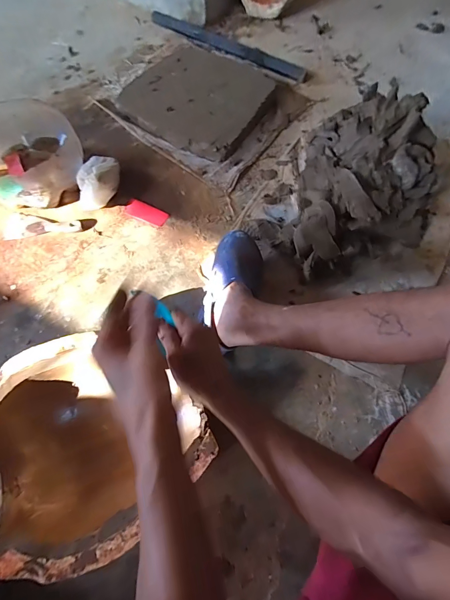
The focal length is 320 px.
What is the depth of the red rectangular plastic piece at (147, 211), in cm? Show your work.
Edge pixels: (127, 204), (166, 222)
True size ≈ 10.5 cm
Size in the image = √((166 − 127)² + (222 − 204)²) = 43 px
Distance = focal length × true size ÷ size in the image = 320 × 10.5 ÷ 43 = 78.1 cm
